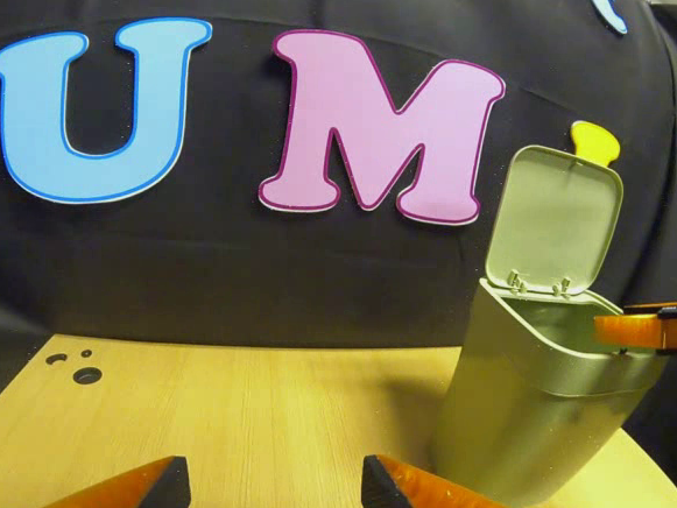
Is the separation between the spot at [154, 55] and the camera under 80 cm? Yes.
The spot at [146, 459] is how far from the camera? Around 35.4 cm.
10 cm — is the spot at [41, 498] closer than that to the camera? No.
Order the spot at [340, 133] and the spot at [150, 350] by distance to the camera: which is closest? The spot at [340, 133].
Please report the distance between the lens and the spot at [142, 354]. Around 59.1 cm.
